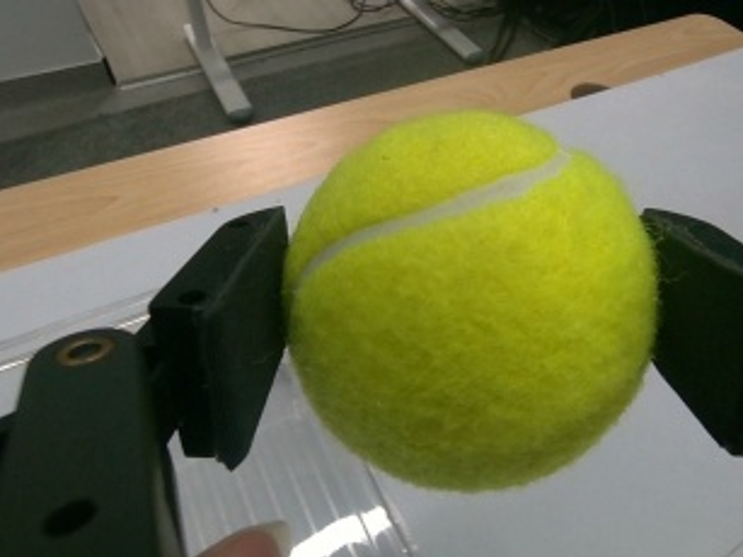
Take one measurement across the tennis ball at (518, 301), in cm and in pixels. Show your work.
True size ≈ 6.4 cm
Edge pixels: (284, 301), (654, 301)
Apparent size = 654 − 284 = 370 px
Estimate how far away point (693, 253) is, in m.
0.091
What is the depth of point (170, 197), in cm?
36.1
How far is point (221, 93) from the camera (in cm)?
150.3
